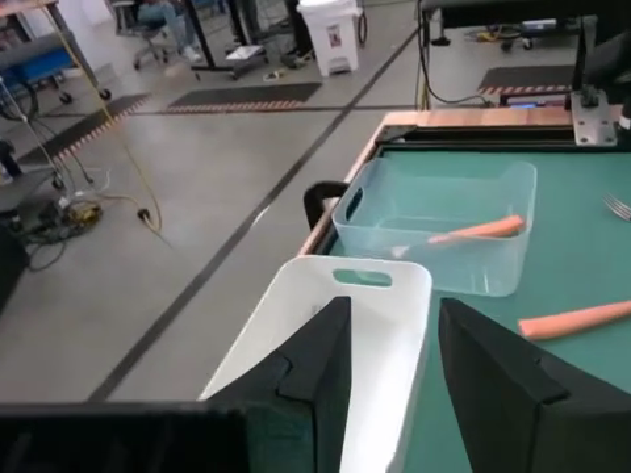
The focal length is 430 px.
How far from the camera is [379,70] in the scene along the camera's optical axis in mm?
3575

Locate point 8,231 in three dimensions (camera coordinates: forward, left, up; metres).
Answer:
(2.305, 1.549, 0.023)

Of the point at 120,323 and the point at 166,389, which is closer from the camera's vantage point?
the point at 166,389

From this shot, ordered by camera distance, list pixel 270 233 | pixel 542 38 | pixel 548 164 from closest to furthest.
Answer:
pixel 548 164
pixel 270 233
pixel 542 38

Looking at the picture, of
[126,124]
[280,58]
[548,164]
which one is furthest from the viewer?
[280,58]

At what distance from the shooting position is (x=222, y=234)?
7.142ft

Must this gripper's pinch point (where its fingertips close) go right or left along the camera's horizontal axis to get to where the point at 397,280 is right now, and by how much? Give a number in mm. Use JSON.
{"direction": "right", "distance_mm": 51}

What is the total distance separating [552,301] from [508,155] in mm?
277

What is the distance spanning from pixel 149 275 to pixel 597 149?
1924mm

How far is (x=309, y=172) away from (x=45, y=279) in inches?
56.82

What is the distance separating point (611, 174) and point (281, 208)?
1.837m

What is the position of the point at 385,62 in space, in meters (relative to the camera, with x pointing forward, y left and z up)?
(3.697, -0.622, 1.529)

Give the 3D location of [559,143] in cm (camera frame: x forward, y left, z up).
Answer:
(56.5, -34.2, 13.0)

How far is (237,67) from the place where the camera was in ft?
13.839

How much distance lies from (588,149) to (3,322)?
2341 mm

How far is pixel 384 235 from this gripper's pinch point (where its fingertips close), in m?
0.297

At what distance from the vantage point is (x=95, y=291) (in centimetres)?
204.8

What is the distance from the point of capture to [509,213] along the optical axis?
46.9cm

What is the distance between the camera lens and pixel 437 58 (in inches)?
137.42

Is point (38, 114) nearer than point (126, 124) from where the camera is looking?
No

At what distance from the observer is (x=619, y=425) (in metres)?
0.041

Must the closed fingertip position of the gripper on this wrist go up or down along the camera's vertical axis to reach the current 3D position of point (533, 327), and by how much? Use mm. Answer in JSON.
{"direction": "down", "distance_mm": 58}

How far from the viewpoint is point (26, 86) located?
3724mm

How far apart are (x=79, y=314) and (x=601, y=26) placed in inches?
82.15

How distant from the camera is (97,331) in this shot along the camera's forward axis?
181.9 cm

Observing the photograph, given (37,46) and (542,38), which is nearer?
(542,38)

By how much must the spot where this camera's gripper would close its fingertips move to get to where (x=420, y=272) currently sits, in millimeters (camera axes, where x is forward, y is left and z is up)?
(240, -66, -10)
